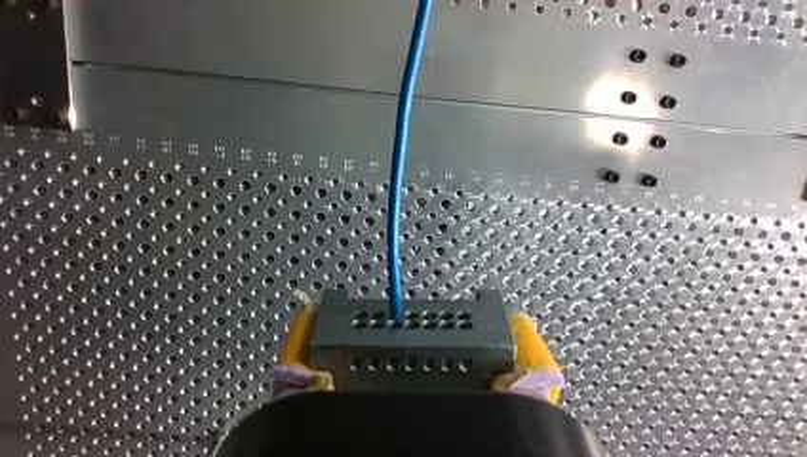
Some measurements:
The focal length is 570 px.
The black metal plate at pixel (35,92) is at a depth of 42 centimeters.
